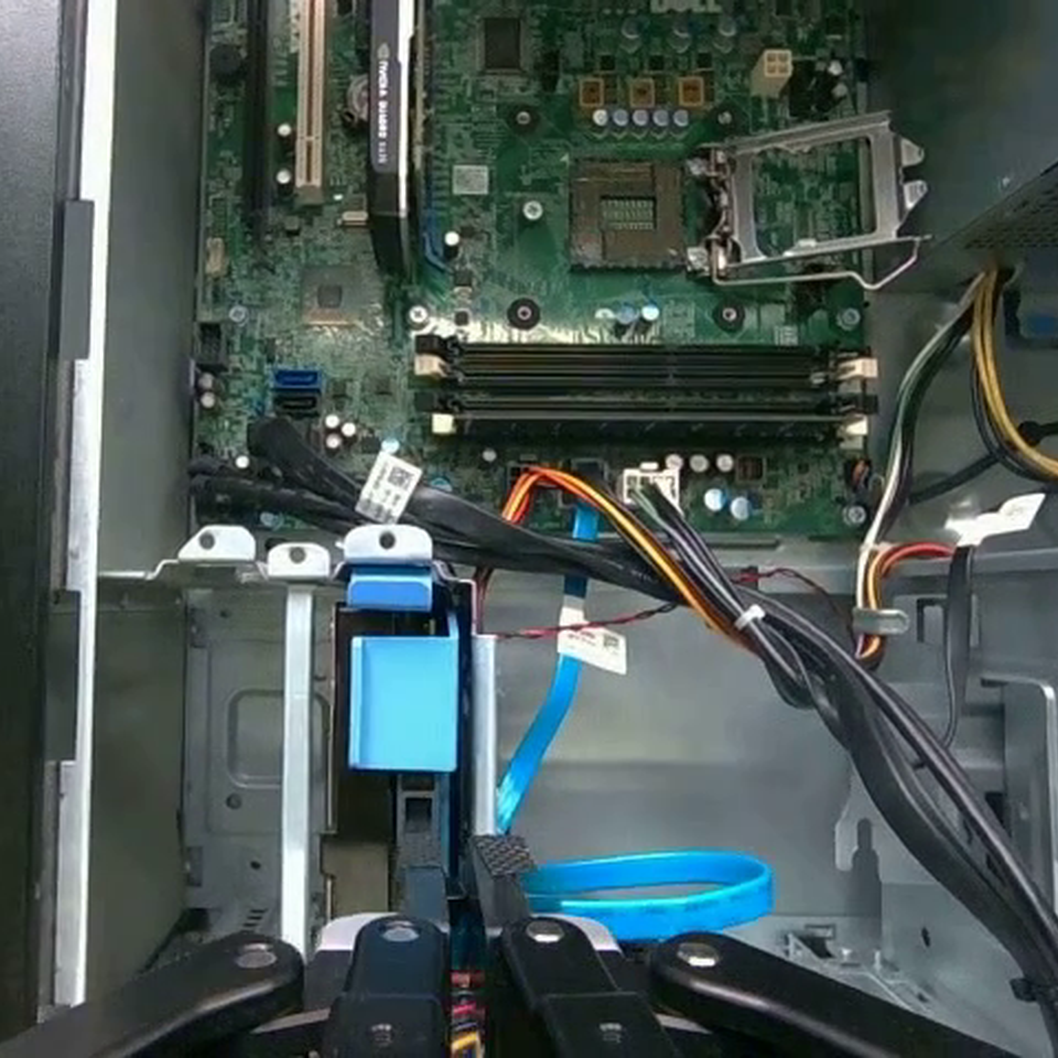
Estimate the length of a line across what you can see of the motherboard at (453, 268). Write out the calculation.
Real size ≈ 22.3 cm
Endpoints: (201, 268), (821, 268)
Size in pixels = 821 - 201 = 620 px
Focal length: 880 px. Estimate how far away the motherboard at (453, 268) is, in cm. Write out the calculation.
Depth = focal length · real size / size in pixels = 880 · 22.3 / 620 = 31.7 cm
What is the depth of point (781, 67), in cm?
31.4
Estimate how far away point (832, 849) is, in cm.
32.0
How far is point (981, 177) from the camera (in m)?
0.263
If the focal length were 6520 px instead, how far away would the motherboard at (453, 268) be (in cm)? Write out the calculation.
Depth = focal length · real size / size in pixels = 6520 · 22.3 / 620 = 234.5 cm
